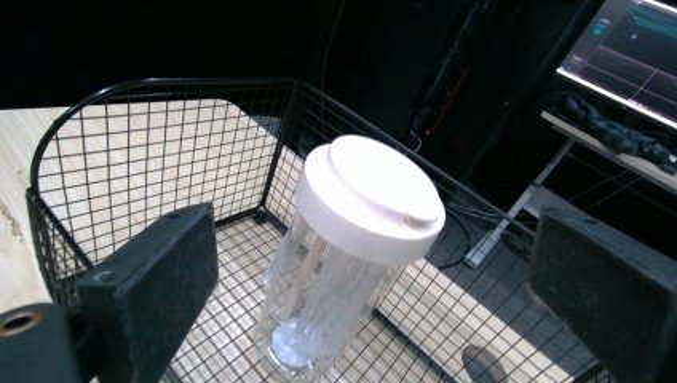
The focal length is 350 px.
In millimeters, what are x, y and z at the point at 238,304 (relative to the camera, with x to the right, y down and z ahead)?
(-87, 99, 303)

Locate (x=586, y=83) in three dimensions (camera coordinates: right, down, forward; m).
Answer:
(1.063, -0.460, 1.471)

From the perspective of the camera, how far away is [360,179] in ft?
0.572

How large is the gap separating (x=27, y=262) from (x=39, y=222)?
8.4 cm

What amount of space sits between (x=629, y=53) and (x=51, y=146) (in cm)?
186.1

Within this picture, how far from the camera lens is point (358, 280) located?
187mm

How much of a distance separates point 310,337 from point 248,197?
0.238 m

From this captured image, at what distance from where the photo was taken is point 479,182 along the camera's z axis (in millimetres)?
1862

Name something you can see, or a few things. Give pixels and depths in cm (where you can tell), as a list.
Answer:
- tumbler [352, 240]: 16.7 cm
- basket wall [160, 150]

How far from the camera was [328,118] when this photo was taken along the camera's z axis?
176.8 cm

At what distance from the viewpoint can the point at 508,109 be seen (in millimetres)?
1394

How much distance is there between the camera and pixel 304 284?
0.656 feet

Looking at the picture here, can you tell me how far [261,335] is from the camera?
10.05 inches

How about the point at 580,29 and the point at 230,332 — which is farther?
the point at 580,29

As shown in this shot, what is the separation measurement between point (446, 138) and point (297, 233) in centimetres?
158.1

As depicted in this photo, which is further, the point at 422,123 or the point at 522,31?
the point at 422,123

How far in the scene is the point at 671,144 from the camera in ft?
4.554
